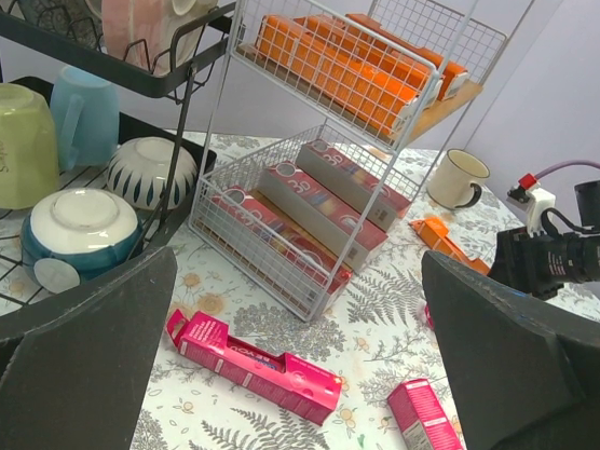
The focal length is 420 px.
To drag the pink carton at pixel 433,441 toward the centre of the photo, which way should it be pulled, left or right? -> left
Is more or less of the wooden board at pixel 440,111 found on the photo's right half than on its left half? -> more
Scanning sideways across the image, starting from which edge, right or left, would the pink carton at pixel 433,441 turn up sooner? -> right
